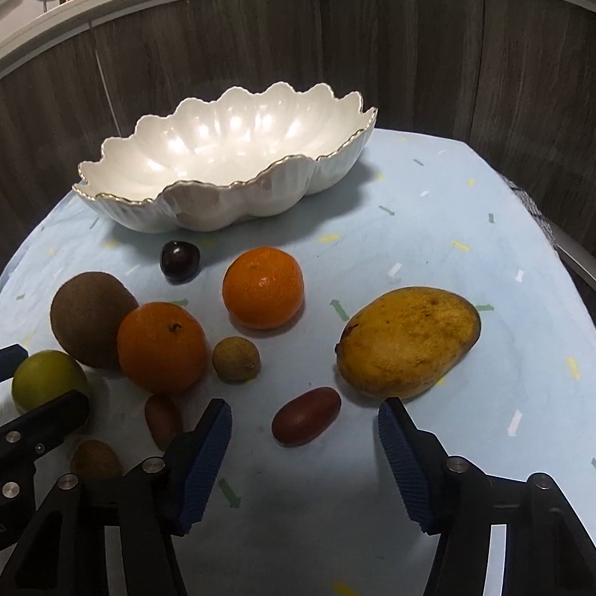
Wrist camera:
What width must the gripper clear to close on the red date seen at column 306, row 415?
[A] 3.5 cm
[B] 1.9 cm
[B] 1.9 cm
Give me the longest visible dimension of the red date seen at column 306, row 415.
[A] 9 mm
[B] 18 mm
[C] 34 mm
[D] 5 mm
[C] 34 mm
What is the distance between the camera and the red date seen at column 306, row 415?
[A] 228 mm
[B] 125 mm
[B] 125 mm
